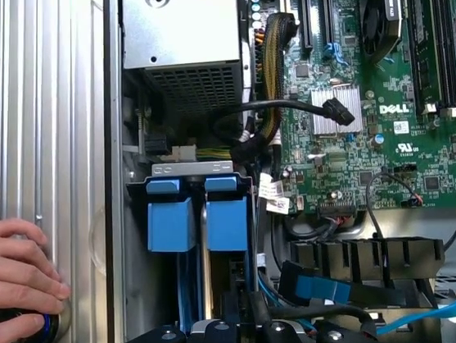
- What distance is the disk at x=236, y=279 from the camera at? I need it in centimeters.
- The camera is separated from the disk at x=236, y=279 by 17.1 cm.
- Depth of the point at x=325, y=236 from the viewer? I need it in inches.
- The point at x=325, y=236 sits 11.3 in from the camera.
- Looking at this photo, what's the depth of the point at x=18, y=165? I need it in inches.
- Seen from the camera, the point at x=18, y=165 lies at a depth of 13.8 in.
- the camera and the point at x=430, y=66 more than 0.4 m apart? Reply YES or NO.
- NO
